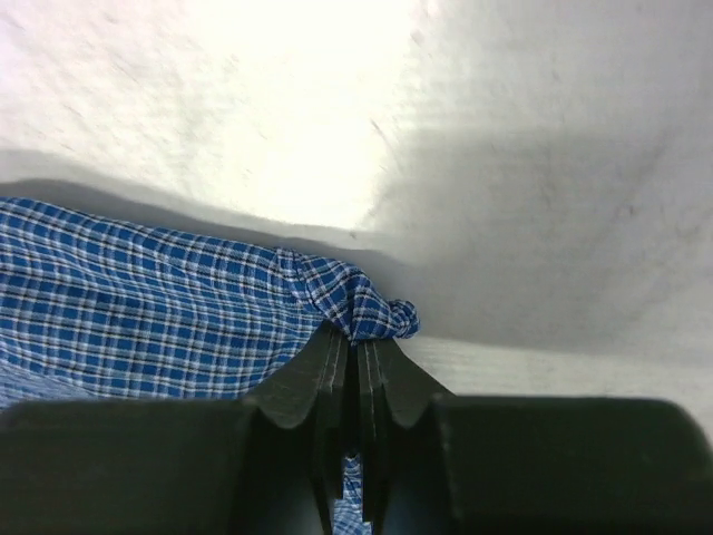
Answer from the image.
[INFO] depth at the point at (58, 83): 5.6 inches
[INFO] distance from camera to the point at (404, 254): 5.5 inches
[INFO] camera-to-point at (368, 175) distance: 5.1 inches
